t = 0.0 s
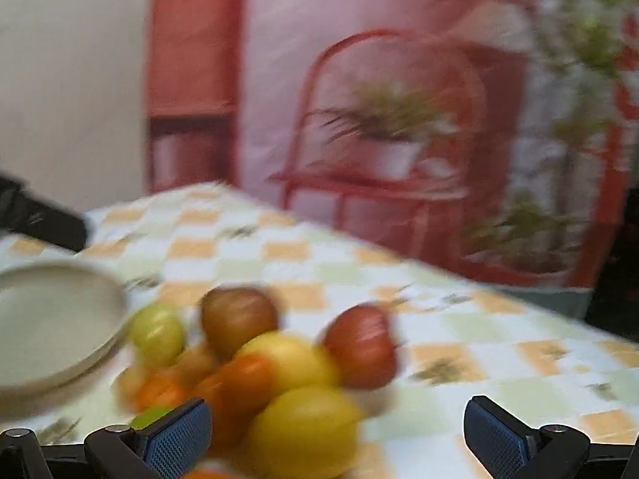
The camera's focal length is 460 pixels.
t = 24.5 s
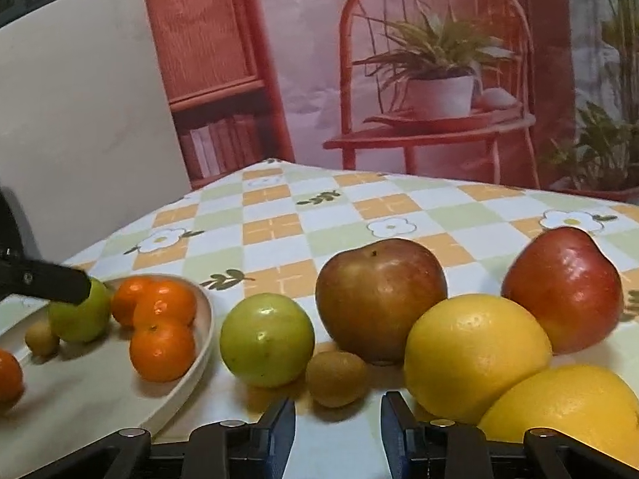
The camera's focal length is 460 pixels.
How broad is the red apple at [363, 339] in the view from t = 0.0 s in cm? 4.7 cm
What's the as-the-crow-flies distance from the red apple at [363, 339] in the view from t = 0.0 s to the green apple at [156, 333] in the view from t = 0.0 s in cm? 14.8 cm
